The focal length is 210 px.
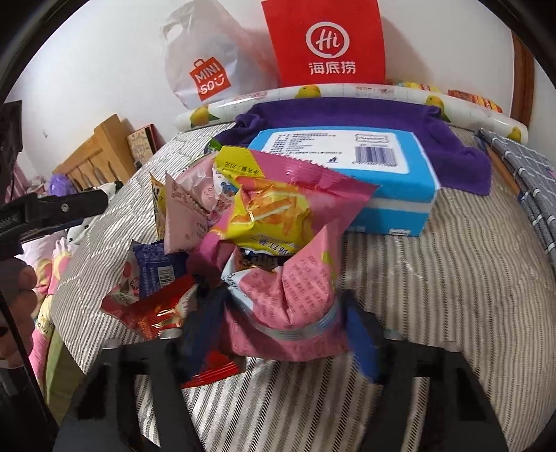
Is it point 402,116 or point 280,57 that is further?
point 280,57

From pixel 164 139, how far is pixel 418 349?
936 millimetres

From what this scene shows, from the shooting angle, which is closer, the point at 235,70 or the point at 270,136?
the point at 270,136

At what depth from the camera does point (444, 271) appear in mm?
131

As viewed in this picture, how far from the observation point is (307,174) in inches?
4.96

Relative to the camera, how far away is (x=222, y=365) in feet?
0.366

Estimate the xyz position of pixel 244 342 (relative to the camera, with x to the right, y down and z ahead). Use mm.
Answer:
(-21, 59, 108)

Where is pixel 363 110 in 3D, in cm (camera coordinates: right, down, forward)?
(14.5, -22.7, 31.6)

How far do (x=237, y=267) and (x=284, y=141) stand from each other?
12.1 centimetres

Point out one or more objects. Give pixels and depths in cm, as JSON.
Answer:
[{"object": "blue box", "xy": [347, 167], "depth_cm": 13.5}, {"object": "crumpled pink packet", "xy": [295, 292], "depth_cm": 8.8}]

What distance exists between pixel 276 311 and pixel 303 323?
1.2cm

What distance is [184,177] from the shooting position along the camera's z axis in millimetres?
197

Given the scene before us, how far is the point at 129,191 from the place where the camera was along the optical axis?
0.324 m

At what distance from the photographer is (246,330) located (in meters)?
0.105

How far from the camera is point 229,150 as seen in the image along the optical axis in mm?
124

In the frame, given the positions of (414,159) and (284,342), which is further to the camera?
(414,159)

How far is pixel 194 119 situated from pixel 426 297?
53.0cm

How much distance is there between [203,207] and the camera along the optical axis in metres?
0.199
